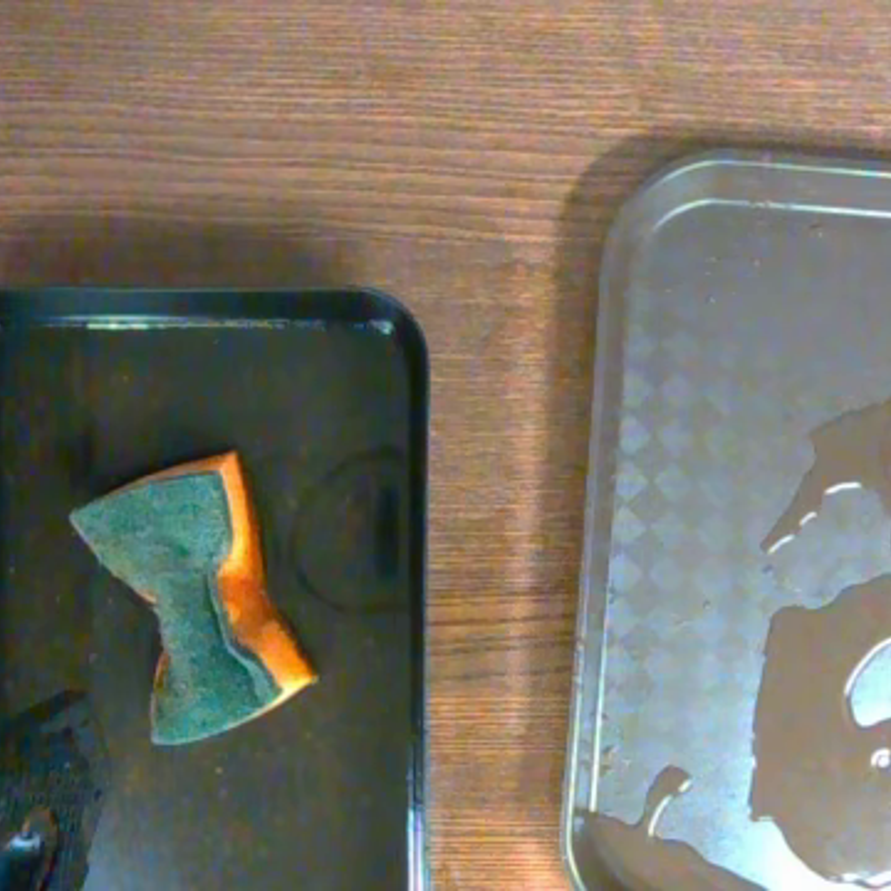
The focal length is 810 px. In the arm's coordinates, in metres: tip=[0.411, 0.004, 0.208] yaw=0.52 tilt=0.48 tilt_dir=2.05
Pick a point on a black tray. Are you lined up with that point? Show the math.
Black tray: at (13, 394)
Going straight down, the gripper lands at: (490, 544)
Gap right in the image ≈ -0.182 m
Gap up in the image ≈ 0.056 m
Image right, in the arm's axes = (cos(yaw), sin(yaw)) = (cos(0.52), sin(0.52)) = (0.868, 0.497)
Image up, in the arm's axes = (-sin(yaw), cos(yaw)) = (-0.497, 0.868)
Move = gap right × image right + gap up × image up = -0.182 × (0.868, 0.497) + 0.056 × (-0.497, 0.868) = (-0.186, -0.042) m
Goal = tip + move = (0.411, 0.004) + (-0.186, -0.042) = (0.225, -0.038) m
Length of the move = √((-0.186)² + (-0.042)²) = 0.191 m
Lined up (within 0.02 m)? 0.191 ≥ 0.02, so no
